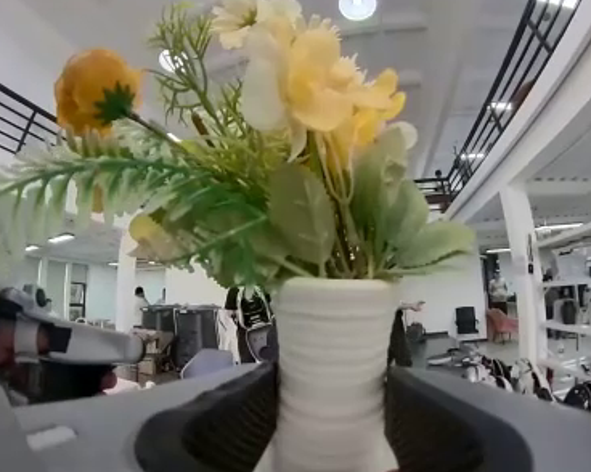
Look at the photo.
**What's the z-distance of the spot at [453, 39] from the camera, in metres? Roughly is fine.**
About 3.01 metres.

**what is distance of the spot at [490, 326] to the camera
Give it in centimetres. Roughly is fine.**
About 439 centimetres.

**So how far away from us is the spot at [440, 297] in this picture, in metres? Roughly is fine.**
About 4.99 metres.

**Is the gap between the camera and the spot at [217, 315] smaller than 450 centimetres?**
Yes.

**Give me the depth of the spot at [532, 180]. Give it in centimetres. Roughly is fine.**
About 247 centimetres.

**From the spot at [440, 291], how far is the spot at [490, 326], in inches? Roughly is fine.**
About 60 inches.

